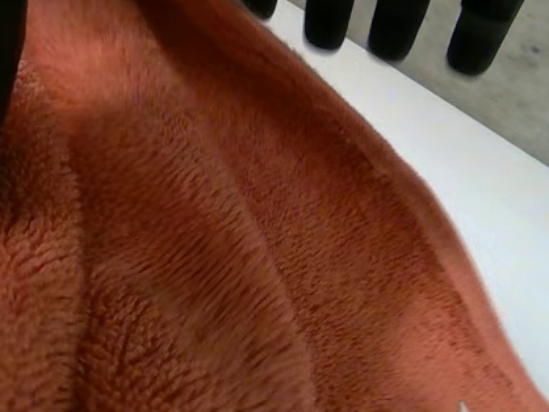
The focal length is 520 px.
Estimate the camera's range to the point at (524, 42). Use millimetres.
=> 474
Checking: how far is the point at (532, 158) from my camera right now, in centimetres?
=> 48.7
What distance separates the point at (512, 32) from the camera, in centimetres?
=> 47.7
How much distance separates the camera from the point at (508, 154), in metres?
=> 0.461
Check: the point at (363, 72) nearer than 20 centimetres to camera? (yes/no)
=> No
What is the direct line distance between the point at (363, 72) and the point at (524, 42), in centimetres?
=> 14.4
